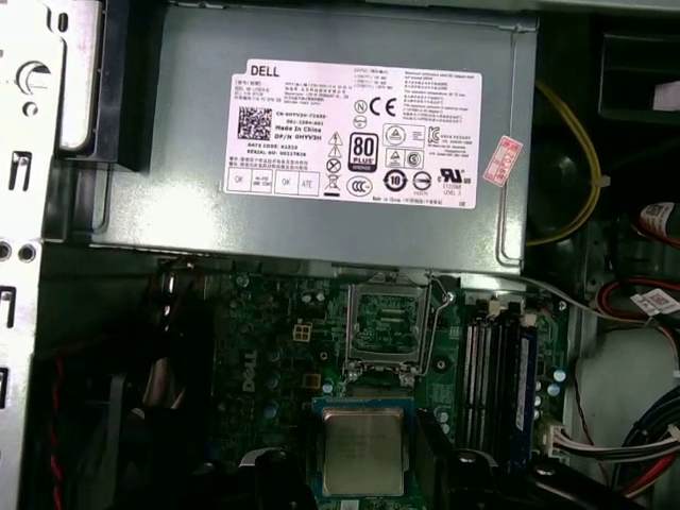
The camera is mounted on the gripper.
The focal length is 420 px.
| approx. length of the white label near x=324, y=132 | 0.078 m |
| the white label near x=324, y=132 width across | 0.042 m |
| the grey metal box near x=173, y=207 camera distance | 0.130 m |
